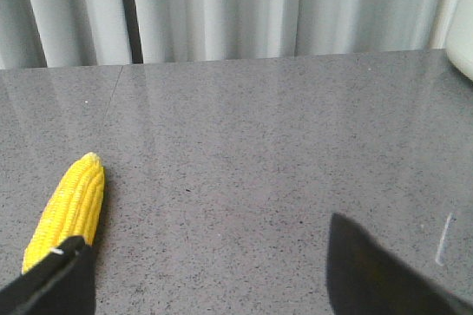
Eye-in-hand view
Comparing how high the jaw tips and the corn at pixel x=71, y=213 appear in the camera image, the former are lower.
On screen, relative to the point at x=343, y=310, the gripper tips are higher.
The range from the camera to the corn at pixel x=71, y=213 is 37.9 cm.
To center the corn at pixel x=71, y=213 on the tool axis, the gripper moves 12.3 cm left and 11.8 cm down.
